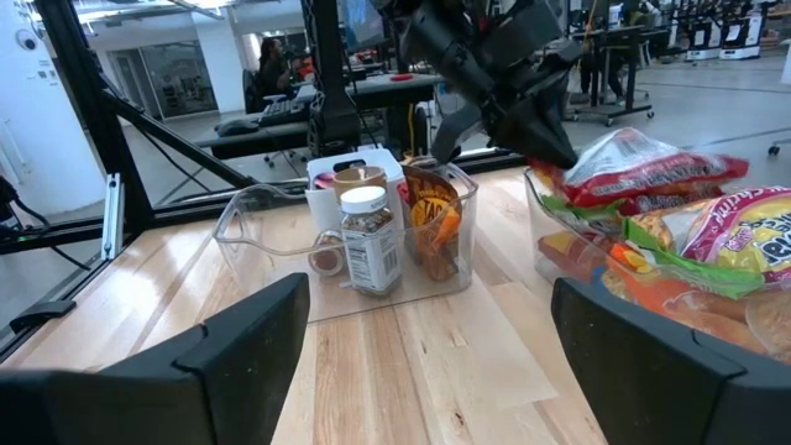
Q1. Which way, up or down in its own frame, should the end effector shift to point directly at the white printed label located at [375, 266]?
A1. down

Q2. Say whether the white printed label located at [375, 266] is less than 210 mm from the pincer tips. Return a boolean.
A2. False

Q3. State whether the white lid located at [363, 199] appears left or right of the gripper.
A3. left

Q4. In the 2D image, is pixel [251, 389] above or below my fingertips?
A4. Below

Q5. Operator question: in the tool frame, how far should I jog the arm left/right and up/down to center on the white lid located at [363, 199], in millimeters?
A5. 42 to the left, then 56 down

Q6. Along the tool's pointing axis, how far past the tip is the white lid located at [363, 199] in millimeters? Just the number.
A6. 272

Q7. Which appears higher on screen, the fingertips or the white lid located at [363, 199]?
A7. The white lid located at [363, 199]

